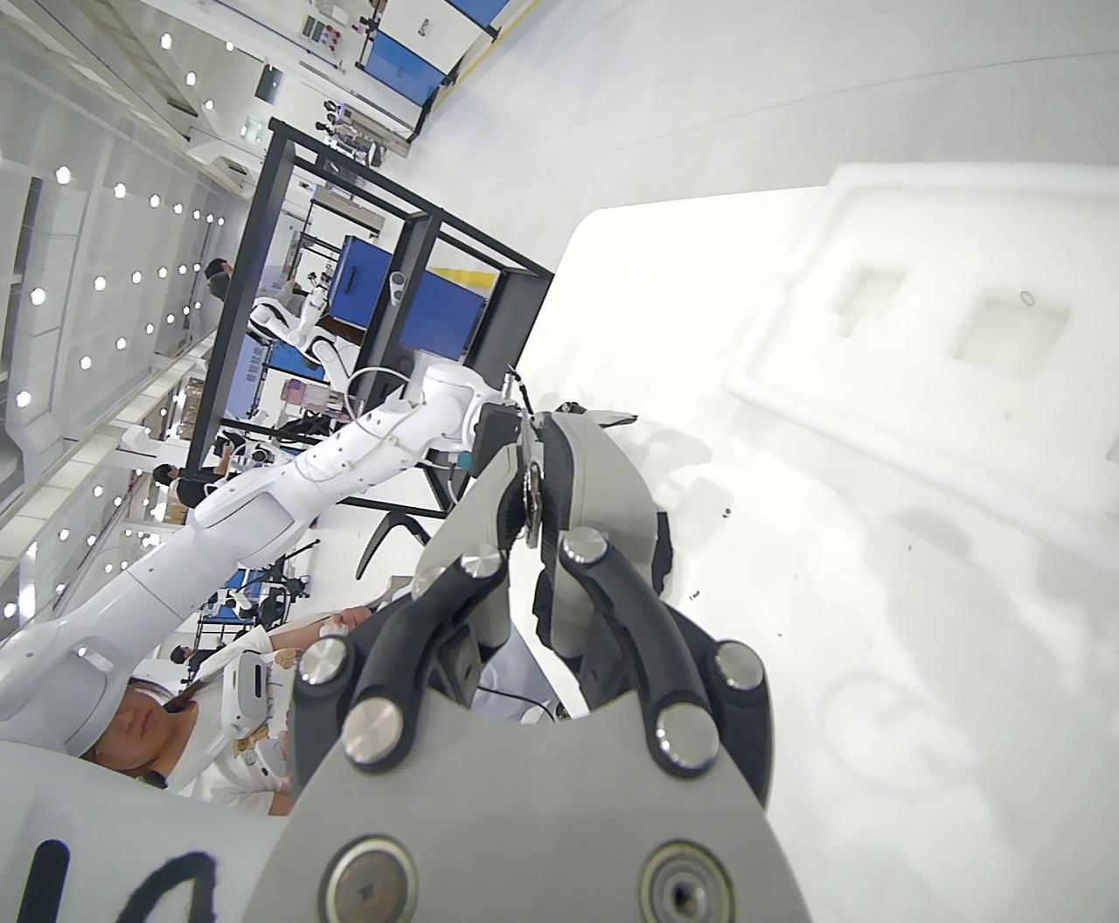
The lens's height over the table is 361 millimetres.
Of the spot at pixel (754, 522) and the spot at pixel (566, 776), the spot at pixel (754, 522) is lower.
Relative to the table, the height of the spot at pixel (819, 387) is 35 millimetres.
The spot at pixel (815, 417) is 40 millimetres above the table.
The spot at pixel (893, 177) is 39 millimetres above the table.
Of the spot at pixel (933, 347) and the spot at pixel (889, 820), the spot at pixel (889, 820) is lower.
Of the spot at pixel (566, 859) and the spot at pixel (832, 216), the spot at pixel (832, 216) is lower.
